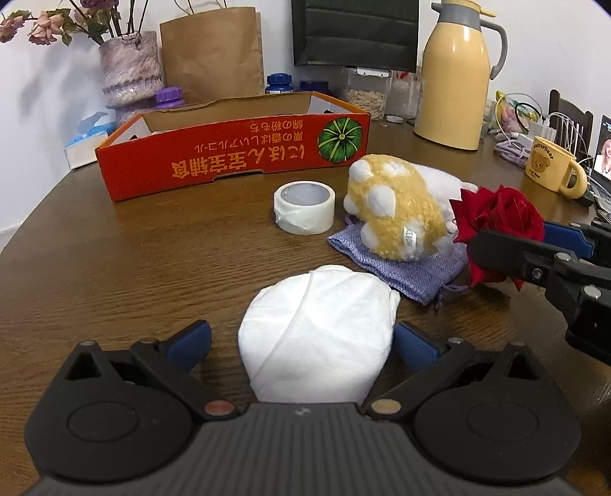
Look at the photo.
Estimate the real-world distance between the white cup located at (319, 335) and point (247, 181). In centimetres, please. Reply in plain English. I get 23.2 centimeters.
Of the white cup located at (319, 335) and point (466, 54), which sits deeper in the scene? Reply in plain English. My answer is point (466, 54).
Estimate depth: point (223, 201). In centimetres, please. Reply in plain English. Its depth is about 27.5 centimeters.
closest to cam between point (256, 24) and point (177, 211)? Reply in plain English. Looks like point (177, 211).
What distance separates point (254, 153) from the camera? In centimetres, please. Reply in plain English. About 30.3 centimeters from the camera.
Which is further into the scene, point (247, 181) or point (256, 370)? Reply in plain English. The more distant is point (247, 181).
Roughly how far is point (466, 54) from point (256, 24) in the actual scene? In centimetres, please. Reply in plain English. I get 41.1 centimeters.
